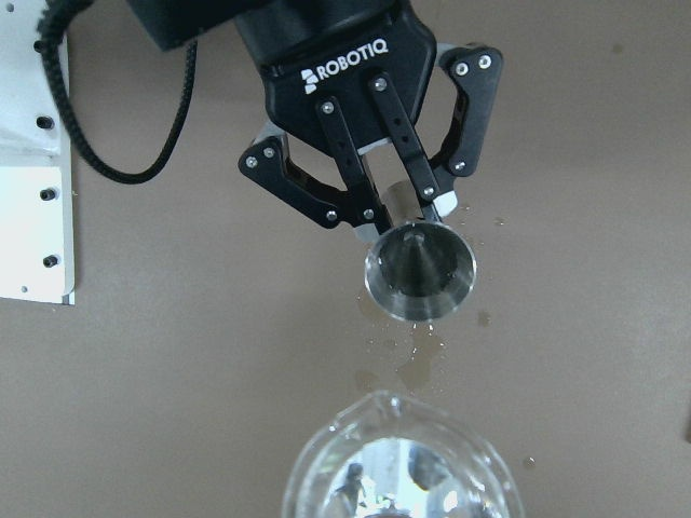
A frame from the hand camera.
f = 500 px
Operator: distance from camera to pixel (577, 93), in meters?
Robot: ~0.391m
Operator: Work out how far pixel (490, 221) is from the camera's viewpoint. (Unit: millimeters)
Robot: ~417mm
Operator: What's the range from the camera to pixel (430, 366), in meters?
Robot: ~0.448m
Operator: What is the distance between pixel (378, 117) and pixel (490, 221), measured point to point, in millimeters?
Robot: ~220mm
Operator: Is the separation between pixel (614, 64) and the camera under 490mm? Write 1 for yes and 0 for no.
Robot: 1
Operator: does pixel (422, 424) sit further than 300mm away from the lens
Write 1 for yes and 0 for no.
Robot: 1
